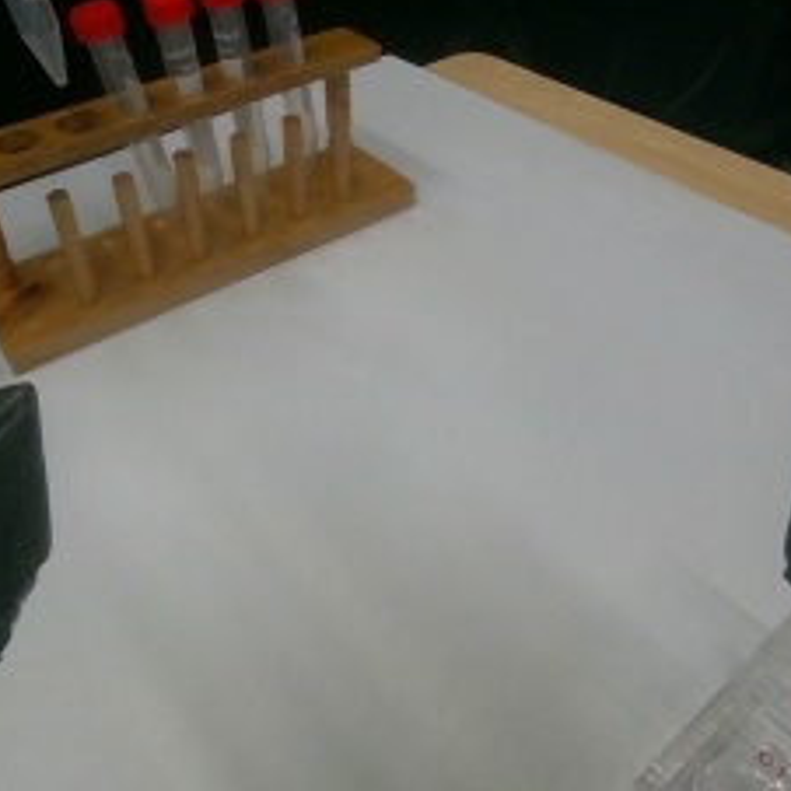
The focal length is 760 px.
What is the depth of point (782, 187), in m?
0.485
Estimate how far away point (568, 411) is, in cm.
32.7
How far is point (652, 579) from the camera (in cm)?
26.8
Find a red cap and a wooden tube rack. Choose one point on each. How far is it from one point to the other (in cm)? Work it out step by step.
Red cap: at (96, 12), depth ≈ 32.4 cm
Wooden tube rack: at (57, 299), depth ≈ 37.1 cm
Gap in the image plane ≈ 12.3 cm
Depth gap = 37.1 − 32.4 = 4.7 cm
Total distance = √(gap in the image plane² + depth gap²) = √(12.3² + 4.7²) = 13.2 cm
